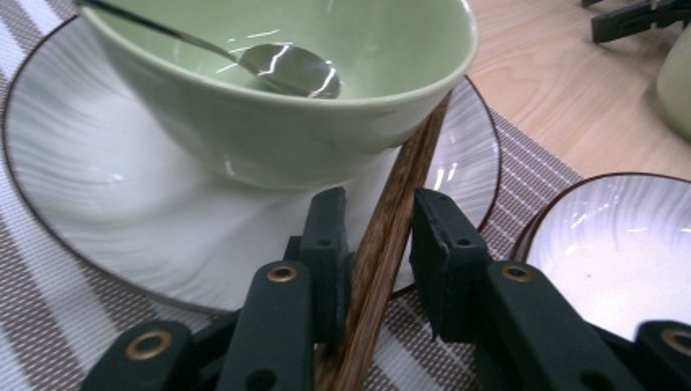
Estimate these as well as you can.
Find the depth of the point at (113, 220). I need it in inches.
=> 4.7
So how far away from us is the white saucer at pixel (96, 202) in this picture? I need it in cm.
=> 12.0
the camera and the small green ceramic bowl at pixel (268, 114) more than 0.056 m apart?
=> Yes.
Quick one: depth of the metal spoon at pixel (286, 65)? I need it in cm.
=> 16.5
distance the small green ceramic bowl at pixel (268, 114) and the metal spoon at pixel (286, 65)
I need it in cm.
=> 9.5
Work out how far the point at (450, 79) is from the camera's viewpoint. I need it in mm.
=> 95
